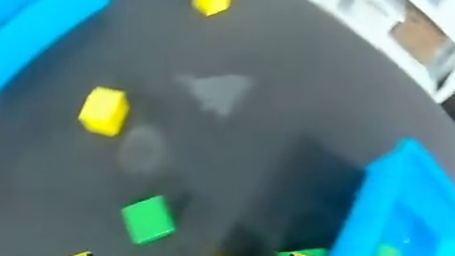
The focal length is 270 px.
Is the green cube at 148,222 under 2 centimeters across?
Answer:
No
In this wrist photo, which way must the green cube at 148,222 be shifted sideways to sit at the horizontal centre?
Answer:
Right
